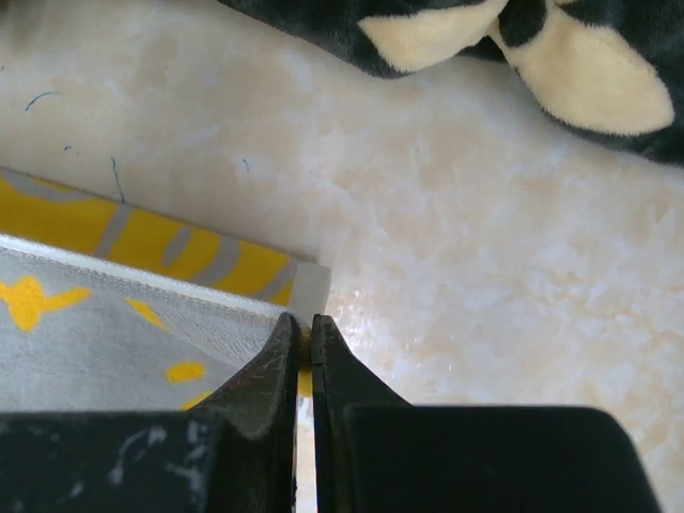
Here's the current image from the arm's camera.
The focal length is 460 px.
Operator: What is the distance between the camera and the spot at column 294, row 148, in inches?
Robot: Approximately 9.6 inches
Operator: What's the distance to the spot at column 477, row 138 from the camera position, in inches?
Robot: Approximately 10.1 inches
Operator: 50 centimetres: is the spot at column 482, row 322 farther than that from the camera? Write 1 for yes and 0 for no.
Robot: 0
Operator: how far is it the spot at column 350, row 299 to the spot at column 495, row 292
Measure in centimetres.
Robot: Approximately 8.2 centimetres
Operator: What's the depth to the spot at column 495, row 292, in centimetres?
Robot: Approximately 26.1 centimetres
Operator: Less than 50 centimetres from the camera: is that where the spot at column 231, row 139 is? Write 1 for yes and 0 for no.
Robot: 1
